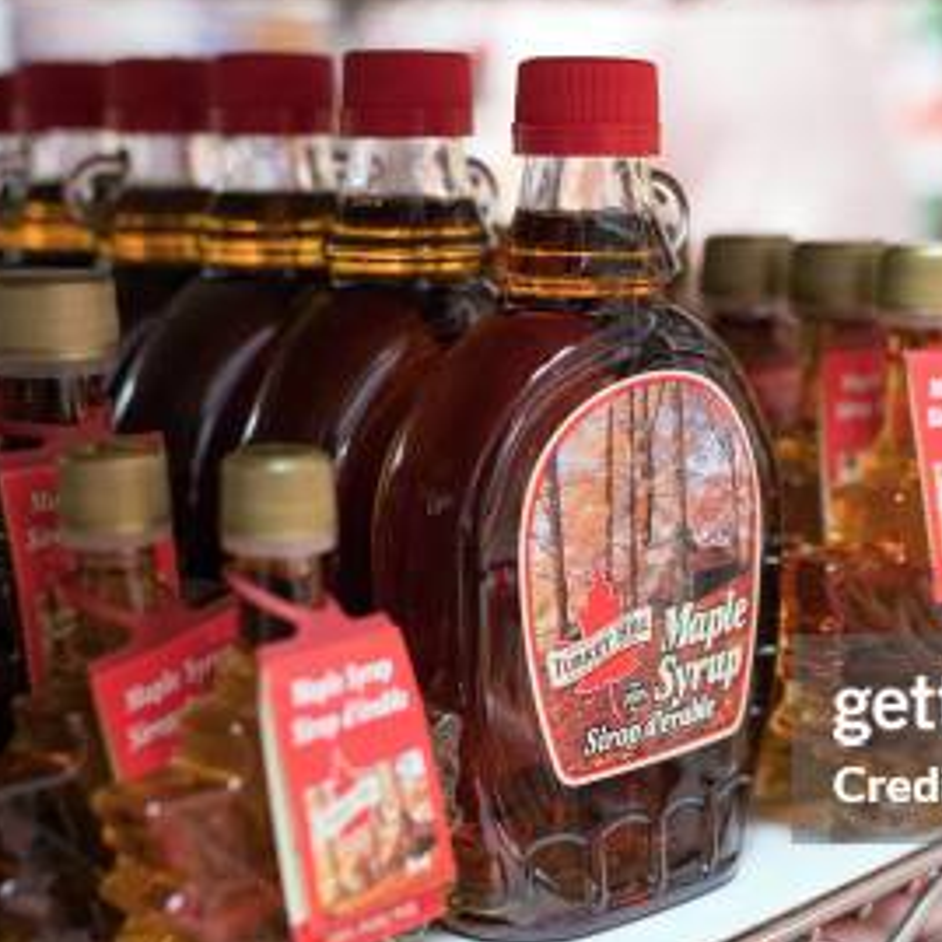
In camera coordinates, the bottle label at (642,576) has a depth of 67.2 cm.
The maple syrup bottle at (586,544) is roughly 8.5 cm across.
Setting the bottle label at (642,576) against the red screw cap at (586,110), the bigger one is the bottle label.
At its longest, the maple syrup bottle at (586,544) measures roughly 18.8 cm.
